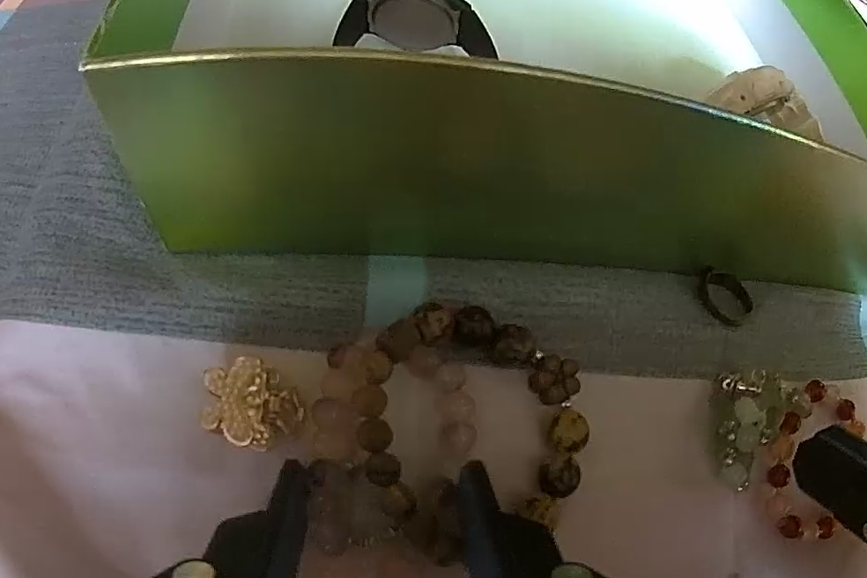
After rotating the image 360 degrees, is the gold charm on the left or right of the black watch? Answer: Left
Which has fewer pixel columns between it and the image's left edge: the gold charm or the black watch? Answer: The gold charm
